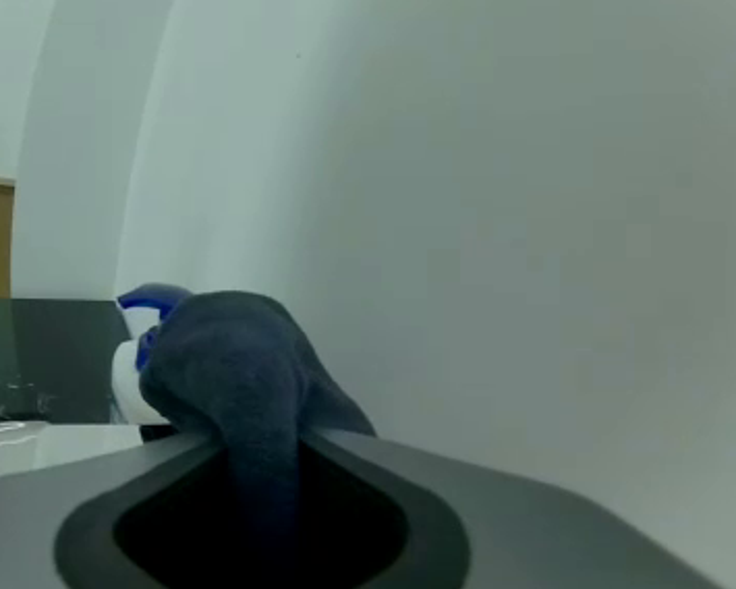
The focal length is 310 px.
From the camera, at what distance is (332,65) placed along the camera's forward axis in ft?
0.574

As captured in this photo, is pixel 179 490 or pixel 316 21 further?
pixel 316 21

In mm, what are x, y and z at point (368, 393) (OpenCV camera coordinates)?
(1, 52, 165)

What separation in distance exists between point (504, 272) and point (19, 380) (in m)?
0.460

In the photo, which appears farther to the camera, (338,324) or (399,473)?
(338,324)

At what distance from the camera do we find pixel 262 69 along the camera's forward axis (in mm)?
218

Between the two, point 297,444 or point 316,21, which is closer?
point 297,444

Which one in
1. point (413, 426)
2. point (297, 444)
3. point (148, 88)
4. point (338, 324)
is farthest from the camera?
point (148, 88)

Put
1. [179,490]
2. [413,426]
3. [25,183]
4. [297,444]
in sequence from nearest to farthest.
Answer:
[179,490] → [297,444] → [413,426] → [25,183]

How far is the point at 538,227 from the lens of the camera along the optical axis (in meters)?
0.121

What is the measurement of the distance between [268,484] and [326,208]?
0.479ft

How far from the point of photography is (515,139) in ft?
0.404

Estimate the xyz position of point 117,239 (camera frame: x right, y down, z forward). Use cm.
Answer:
(-46.1, -10.2, 45.1)

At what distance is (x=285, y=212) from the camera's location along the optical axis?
0.661 ft

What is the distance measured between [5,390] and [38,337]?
0.130 metres

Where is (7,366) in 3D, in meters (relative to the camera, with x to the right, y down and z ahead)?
(-0.415, 0.100, 0.208)

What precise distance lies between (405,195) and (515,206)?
0.051 meters

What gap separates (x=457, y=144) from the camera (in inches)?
5.39

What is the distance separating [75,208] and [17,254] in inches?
5.53

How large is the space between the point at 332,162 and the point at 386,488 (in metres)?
0.166

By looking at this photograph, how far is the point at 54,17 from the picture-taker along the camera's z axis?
218 mm

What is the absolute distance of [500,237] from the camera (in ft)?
0.423

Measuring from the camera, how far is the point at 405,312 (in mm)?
154
